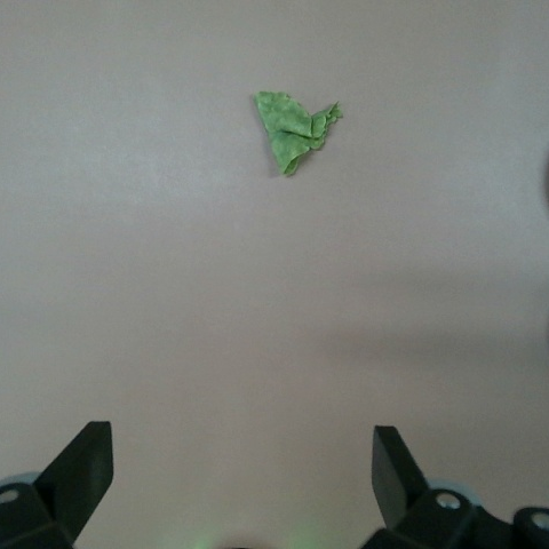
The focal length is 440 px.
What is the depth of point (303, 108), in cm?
59.5
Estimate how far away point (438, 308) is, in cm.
62.6
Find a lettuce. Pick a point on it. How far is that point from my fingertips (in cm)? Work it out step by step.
Where the fingertips would meet: at (243, 447), depth ≈ 16.4 cm
Lettuce: at (294, 128), depth ≈ 58.2 cm
Forward = object depth − fingertip depth = 58.2 − 16.4 = 41.8 cm
Right of the fingertips ≈ 4.1 cm
Down from the fingertips ≈ -26.0 cm
Distance = √(forward² + right² + down²) = √(41.8² + 4.1² + (-26.0)²) = 49.4 cm
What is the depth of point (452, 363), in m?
0.637
